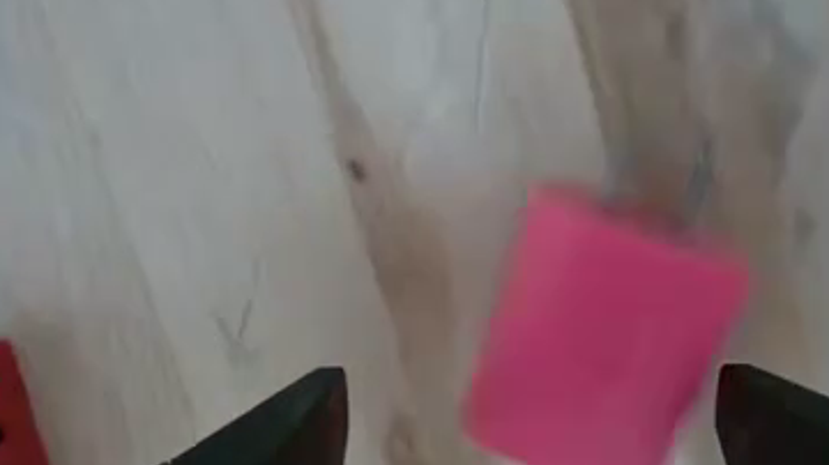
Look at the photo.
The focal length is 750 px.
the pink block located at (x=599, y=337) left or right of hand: Right
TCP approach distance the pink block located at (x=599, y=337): 1 centimeter
